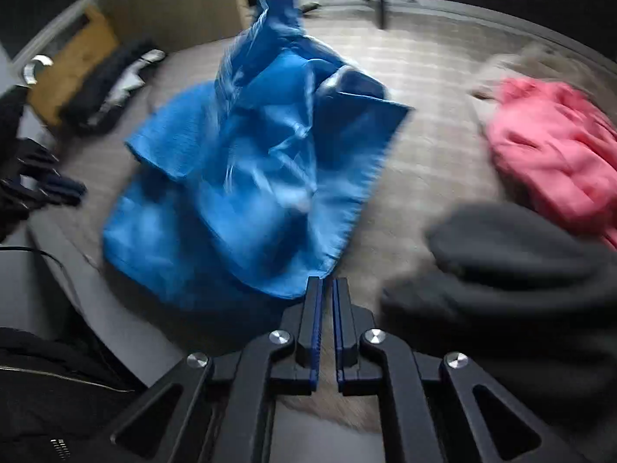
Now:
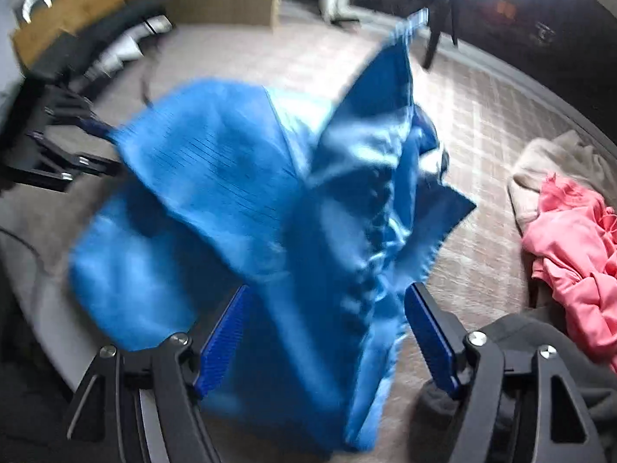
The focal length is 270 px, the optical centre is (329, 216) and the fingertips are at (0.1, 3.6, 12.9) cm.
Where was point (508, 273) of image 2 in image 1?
[476, 176]
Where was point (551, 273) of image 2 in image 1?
[505, 155]
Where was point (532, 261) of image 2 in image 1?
[496, 158]
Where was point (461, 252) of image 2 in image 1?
[418, 163]
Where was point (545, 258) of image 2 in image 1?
[499, 146]
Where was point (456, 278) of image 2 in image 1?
[413, 186]
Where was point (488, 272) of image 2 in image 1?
[452, 177]
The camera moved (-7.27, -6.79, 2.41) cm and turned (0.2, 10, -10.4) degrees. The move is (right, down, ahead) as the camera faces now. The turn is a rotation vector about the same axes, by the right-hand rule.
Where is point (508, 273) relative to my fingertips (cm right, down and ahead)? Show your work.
Same point in image 1: (476, 176)
Lens distortion: too large to triangulate
Estimated depth ≈ 21.3 cm
Right of the camera ≈ 17.2 cm
Down from the camera ≈ 5.4 cm
From the fingertips = (right, down, depth) - fingertips = (17.2, 5.4, 21.3) - (0.1, 3.6, 12.9) = (17.1, 1.8, 8.4) cm
Between the fingers? no
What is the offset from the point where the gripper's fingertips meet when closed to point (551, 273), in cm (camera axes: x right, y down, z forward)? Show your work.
Same point in image 1: (505, 155)
Lens distortion: too large to triangulate
Estimated depth ≈ 18.4 cm
Right of the camera ≈ 20.8 cm
Down from the camera ≈ 5.3 cm
From the fingertips = (right, down, depth) - fingertips = (20.8, 5.3, 18.4) - (0.1, 3.6, 12.9) = (20.7, 1.7, 5.5) cm
Between the fingers? no
